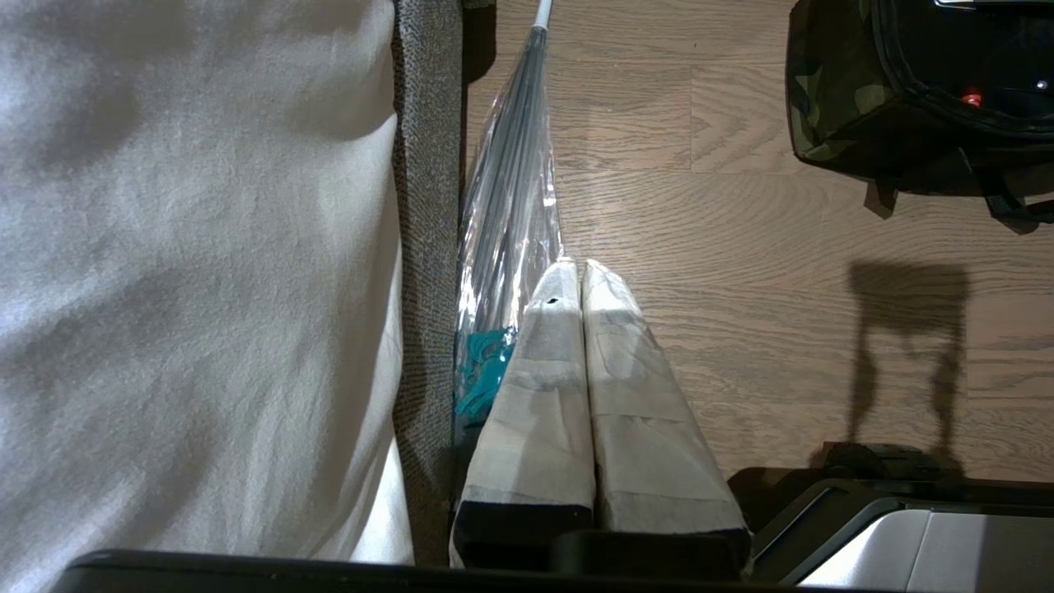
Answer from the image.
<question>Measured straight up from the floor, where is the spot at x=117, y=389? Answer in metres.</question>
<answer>0.505 metres</answer>
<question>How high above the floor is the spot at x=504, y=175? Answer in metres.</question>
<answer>0.024 metres</answer>
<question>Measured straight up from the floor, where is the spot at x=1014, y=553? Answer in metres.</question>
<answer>0.253 metres</answer>
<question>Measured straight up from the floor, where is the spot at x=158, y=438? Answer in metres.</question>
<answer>0.494 metres</answer>
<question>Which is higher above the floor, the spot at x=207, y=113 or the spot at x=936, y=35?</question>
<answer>the spot at x=207, y=113</answer>
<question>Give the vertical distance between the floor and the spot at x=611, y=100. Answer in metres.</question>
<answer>0.000 metres</answer>
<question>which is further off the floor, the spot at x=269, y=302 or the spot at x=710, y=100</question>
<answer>the spot at x=269, y=302</answer>
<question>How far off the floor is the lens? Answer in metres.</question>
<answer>0.607 metres</answer>
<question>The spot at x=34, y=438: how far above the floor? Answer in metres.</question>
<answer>0.519 metres</answer>
